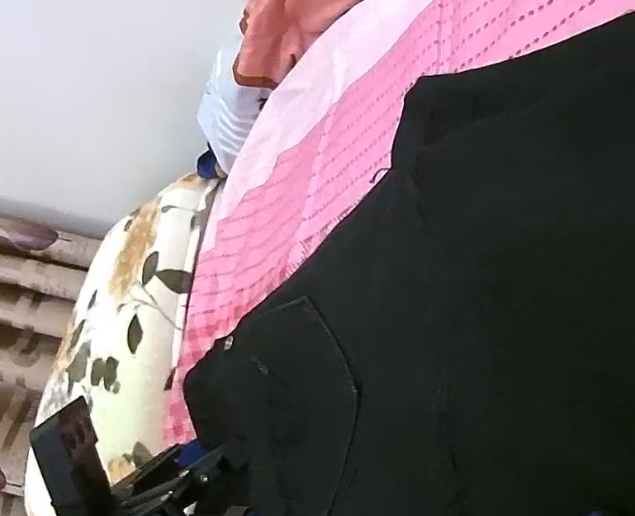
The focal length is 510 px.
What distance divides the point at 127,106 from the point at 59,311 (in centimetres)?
48.2

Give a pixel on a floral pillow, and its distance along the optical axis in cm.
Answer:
(128, 314), 70.8 cm

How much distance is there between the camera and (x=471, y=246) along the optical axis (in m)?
0.147

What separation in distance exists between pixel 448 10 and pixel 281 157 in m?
0.248

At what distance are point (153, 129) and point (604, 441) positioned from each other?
916 millimetres

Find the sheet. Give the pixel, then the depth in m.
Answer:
(508, 8), 0.219 m

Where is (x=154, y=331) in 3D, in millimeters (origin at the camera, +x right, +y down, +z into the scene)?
(-224, 90, 665)

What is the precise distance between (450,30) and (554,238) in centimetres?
19.4

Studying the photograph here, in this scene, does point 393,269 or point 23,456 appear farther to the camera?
point 23,456

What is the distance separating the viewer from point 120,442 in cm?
62.9

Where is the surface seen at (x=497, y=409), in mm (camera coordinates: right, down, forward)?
(48, 40, 125)

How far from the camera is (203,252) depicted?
0.697 metres

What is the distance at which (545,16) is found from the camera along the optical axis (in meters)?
0.189

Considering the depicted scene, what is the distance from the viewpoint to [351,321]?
0.204m

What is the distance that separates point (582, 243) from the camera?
0.113 m

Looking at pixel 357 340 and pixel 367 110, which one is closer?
pixel 357 340

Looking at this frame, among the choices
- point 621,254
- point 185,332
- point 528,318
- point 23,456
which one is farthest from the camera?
point 23,456

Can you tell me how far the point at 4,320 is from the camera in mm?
969

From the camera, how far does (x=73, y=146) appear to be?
0.923 meters
